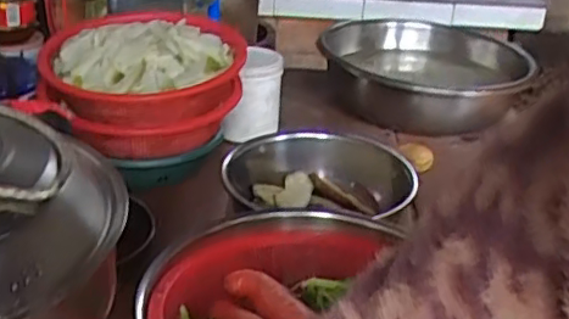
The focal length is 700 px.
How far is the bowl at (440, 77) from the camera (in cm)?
128.7
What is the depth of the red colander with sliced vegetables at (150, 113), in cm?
102.7
